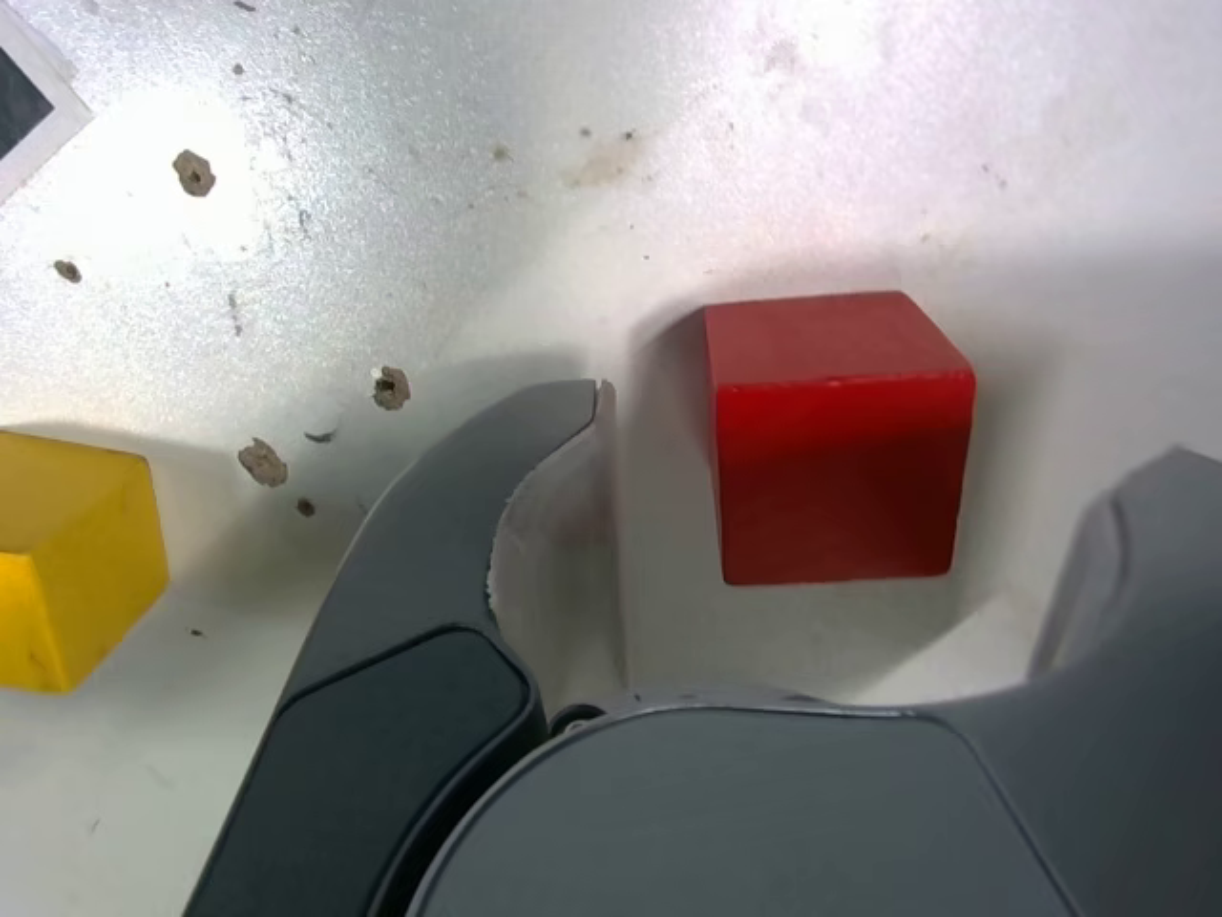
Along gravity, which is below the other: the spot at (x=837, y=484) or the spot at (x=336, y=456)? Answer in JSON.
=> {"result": "spot at (x=336, y=456)"}
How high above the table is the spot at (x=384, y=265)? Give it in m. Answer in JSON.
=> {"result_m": 0.000}
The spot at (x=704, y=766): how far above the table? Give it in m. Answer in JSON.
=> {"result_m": 0.107}
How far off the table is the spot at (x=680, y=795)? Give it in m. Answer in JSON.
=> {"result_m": 0.110}
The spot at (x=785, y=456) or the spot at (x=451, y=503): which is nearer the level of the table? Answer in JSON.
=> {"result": "spot at (x=785, y=456)"}
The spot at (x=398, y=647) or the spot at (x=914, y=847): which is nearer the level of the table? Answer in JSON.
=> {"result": "spot at (x=398, y=647)"}
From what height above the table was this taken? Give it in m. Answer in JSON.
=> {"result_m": 0.145}
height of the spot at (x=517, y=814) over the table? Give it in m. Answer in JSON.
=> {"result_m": 0.111}
